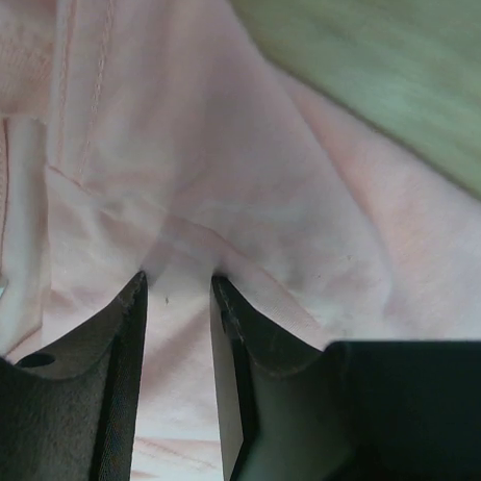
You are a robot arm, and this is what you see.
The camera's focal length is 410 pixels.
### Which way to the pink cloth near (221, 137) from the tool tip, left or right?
right

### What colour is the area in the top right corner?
It is a muted green.

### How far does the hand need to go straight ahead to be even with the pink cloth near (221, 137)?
1.5 cm

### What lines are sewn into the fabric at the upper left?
There are lines of stitching running along the fabric there.

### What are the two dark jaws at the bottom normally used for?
Gripping and picking up objects

